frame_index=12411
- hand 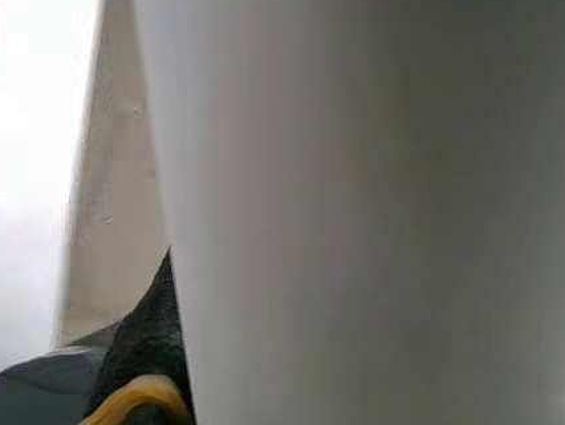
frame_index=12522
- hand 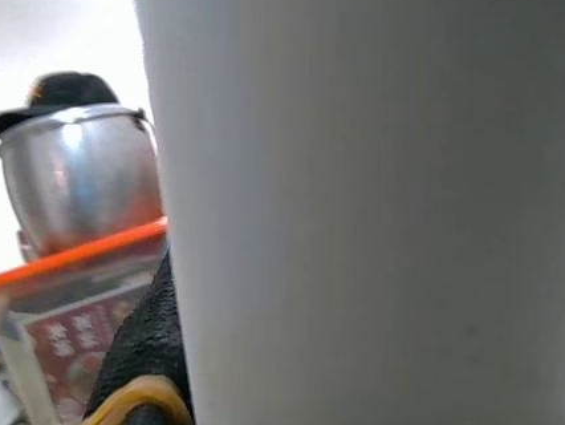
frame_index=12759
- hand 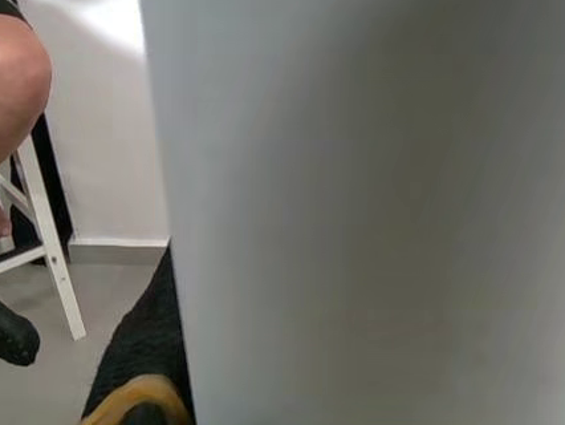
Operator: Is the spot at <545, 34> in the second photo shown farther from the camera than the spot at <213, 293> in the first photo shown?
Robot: no
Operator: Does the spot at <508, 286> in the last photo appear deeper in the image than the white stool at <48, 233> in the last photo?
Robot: no
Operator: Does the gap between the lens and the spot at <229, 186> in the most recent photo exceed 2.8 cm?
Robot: yes
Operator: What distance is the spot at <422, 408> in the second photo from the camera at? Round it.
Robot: 6 cm
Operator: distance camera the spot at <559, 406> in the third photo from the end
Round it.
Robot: 6 cm
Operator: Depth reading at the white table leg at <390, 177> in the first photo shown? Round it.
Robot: 5 cm
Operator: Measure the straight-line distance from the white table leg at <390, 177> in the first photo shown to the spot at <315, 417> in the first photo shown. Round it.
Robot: 3 cm
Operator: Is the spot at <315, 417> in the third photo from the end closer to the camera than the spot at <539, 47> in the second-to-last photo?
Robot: no
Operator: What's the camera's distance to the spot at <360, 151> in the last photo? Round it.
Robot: 5 cm
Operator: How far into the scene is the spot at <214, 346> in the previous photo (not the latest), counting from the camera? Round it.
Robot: 6 cm
